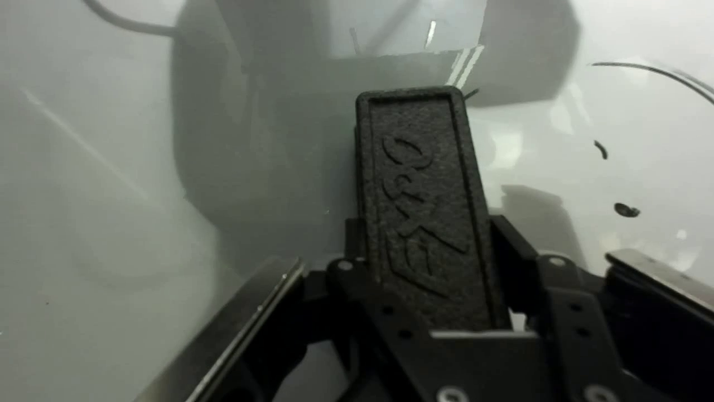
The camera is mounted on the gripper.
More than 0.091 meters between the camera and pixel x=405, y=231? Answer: yep
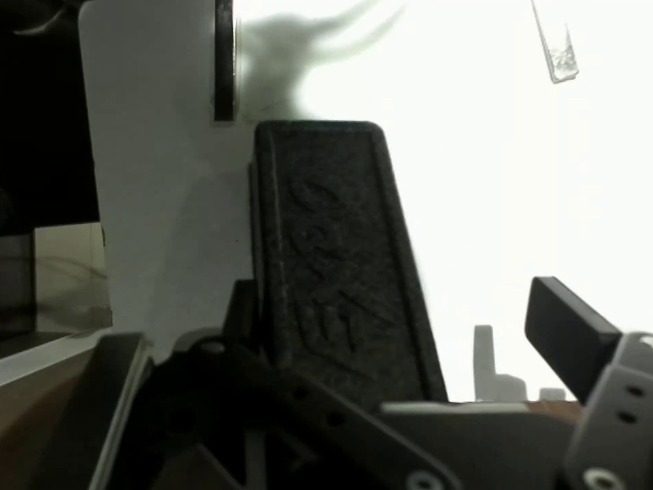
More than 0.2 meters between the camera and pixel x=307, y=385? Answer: nope
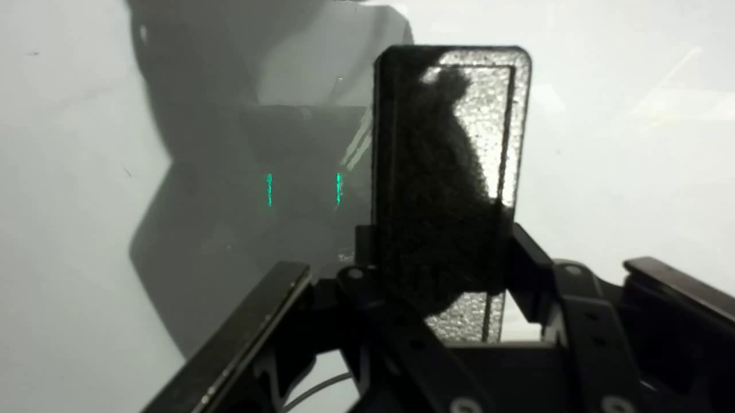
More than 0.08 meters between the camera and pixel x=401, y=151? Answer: yep
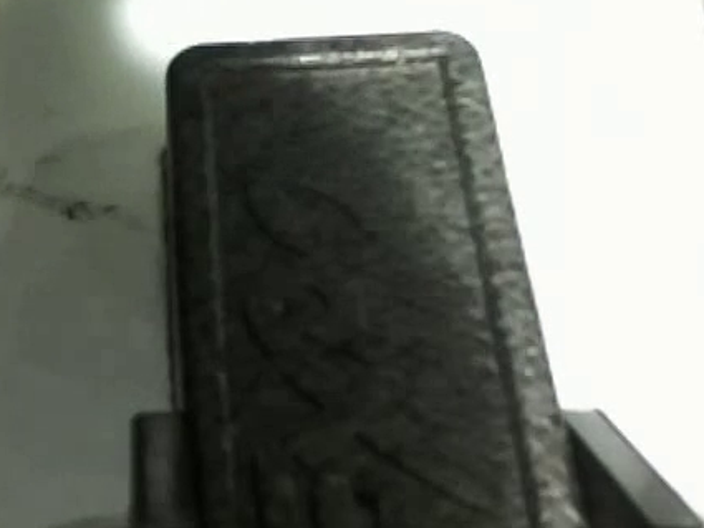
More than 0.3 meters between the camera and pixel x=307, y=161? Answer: nope
